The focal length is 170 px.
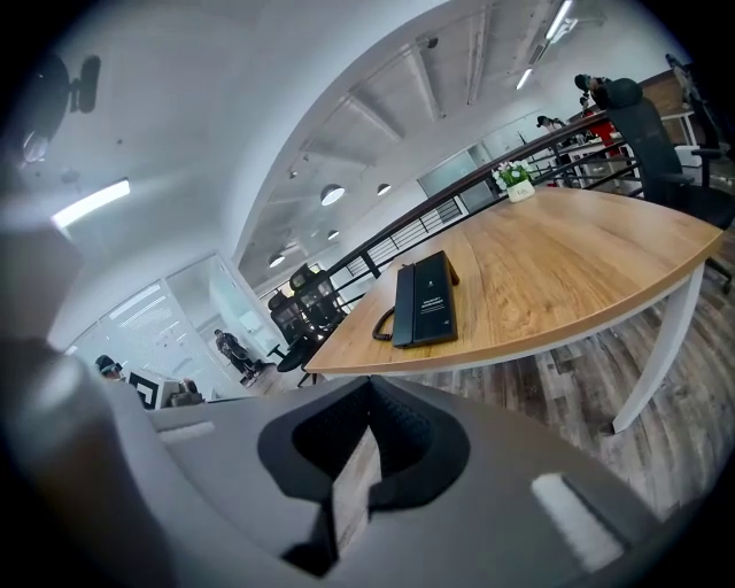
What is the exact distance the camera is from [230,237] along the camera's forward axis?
2.20m

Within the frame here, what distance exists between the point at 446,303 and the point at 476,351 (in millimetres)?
94

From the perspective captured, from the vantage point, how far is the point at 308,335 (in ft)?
6.29

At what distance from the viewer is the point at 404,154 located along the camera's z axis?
429.7 centimetres

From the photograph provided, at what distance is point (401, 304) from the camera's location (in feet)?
1.17

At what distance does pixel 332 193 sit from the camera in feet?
9.44

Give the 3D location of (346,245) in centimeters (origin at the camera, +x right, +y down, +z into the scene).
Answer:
(-89.2, -177.3, 639.4)

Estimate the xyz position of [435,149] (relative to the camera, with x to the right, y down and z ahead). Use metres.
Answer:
(1.887, -4.070, 3.962)

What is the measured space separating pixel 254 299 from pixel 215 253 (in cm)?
101.7

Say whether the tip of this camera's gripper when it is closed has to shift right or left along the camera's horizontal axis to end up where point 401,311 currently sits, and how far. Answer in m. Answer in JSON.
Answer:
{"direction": "right", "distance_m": 0.071}

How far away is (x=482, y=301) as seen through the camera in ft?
0.97

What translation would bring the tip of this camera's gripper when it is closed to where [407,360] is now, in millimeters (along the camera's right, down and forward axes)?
(74, 70, 190)

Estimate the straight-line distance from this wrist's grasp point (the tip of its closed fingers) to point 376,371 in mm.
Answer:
269

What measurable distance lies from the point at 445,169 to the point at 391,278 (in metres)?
5.58

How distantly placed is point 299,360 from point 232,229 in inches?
83.63

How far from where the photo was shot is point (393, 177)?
482.4 cm

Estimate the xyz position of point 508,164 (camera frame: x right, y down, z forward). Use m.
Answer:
(0.635, -0.585, 0.560)

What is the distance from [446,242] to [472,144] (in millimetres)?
5336

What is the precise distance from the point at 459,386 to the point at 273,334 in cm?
270.0

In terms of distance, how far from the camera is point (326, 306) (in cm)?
162.9

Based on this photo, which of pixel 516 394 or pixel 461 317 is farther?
pixel 516 394

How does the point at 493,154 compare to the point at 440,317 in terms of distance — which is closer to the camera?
the point at 440,317

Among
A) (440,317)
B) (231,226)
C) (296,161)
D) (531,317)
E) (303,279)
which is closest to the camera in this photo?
(531,317)

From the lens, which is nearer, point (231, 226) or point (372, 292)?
point (372, 292)

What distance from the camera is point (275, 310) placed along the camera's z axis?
2132 mm

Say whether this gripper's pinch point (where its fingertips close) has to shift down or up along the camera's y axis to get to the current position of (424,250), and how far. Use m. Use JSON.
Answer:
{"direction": "up", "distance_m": 0.276}

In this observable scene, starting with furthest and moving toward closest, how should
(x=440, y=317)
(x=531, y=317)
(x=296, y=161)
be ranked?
(x=296, y=161)
(x=440, y=317)
(x=531, y=317)
